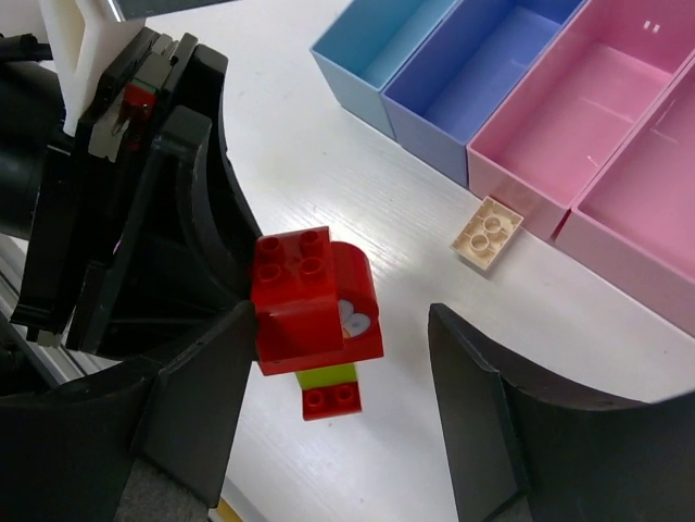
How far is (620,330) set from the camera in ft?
0.94

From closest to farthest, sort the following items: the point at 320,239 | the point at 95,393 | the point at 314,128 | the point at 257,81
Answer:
the point at 95,393, the point at 320,239, the point at 314,128, the point at 257,81

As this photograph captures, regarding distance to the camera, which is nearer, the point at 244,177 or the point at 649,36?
the point at 649,36

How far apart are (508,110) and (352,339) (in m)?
0.19

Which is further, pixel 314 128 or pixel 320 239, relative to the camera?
pixel 314 128

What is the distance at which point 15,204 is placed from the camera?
12.5 cm

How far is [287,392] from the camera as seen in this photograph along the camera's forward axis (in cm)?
33.9

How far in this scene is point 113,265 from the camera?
0.13m

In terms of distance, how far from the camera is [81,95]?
4.01 inches

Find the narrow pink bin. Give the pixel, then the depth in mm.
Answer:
(565, 120), 330 mm

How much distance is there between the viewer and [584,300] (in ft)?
0.98

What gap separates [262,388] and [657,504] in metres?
0.33

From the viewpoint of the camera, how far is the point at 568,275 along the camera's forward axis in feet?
1.00

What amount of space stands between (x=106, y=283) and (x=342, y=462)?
24.1cm

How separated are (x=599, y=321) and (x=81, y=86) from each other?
0.31 metres

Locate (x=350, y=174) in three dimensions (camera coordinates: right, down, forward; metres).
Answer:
(-0.006, -0.073, 0.372)

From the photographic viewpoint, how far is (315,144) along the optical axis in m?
0.39

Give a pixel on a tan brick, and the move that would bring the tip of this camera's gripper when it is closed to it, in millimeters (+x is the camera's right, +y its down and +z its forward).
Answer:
(488,233), offset (100, -37, 158)

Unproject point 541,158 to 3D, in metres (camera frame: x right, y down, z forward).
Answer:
(0.142, -0.077, 0.328)
